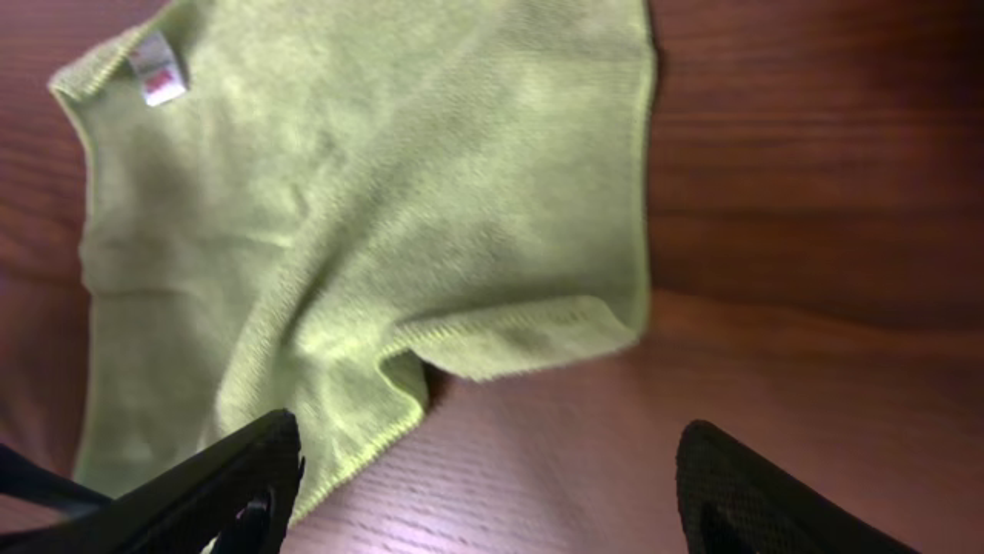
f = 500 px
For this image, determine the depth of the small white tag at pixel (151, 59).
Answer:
0.258 m
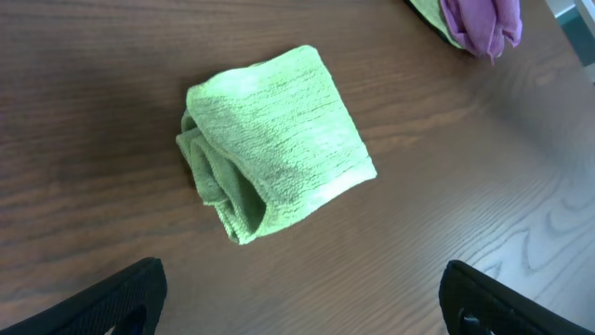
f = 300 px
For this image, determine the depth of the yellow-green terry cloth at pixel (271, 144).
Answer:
0.233 m
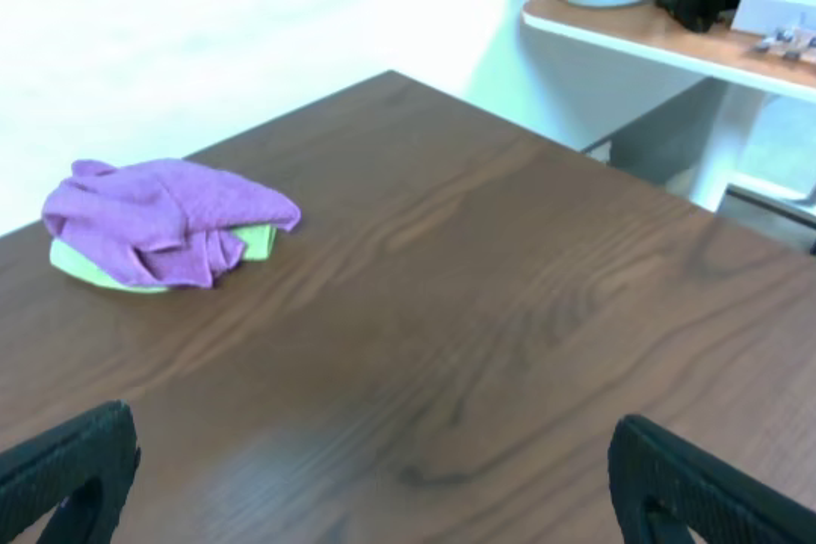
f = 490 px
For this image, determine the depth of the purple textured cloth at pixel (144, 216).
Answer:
0.438 m
